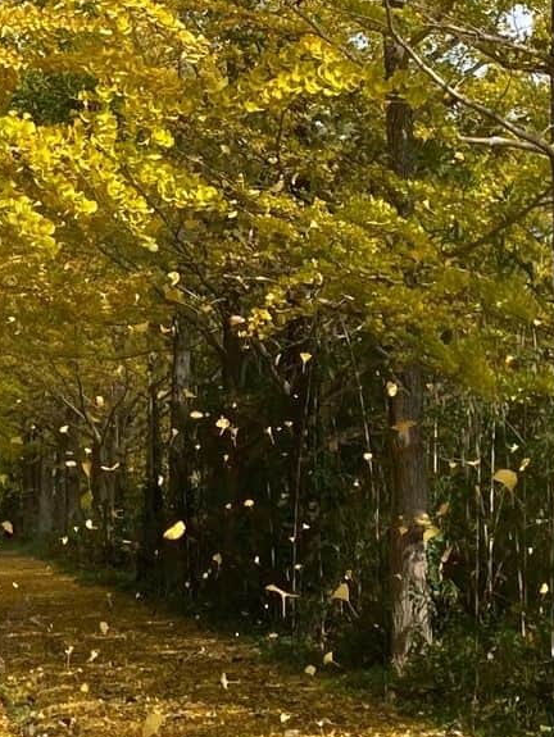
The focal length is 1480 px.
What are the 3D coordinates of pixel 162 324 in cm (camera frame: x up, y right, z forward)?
(49, -129, 1654)

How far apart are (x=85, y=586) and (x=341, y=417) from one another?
828 centimetres

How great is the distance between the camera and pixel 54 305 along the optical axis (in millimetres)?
15739

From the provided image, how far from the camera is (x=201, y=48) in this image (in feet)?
31.9

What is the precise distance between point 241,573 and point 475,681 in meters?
5.49

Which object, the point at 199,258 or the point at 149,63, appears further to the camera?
the point at 199,258

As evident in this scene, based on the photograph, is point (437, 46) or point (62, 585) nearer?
point (437, 46)

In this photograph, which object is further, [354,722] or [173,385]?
[173,385]

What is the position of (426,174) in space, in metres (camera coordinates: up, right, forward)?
(1.57, 1.20, 12.12)

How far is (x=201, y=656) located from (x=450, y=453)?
3309mm

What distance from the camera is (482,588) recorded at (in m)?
11.7

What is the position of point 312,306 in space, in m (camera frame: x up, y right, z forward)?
(0.44, 0.25, 10.58)

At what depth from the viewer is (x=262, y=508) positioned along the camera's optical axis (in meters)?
15.1

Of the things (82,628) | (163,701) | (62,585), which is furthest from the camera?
(62,585)

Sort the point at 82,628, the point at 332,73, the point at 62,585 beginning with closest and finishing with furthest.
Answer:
the point at 332,73
the point at 82,628
the point at 62,585

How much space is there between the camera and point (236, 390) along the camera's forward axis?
15.3 meters

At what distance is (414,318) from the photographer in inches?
366

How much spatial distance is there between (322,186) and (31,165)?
3.65 metres

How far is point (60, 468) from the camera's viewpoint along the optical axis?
27.9 meters

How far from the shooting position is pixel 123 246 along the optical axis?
13.8m

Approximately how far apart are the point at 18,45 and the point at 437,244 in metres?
3.81

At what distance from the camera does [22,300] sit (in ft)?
52.9

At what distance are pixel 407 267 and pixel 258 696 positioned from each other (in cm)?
386
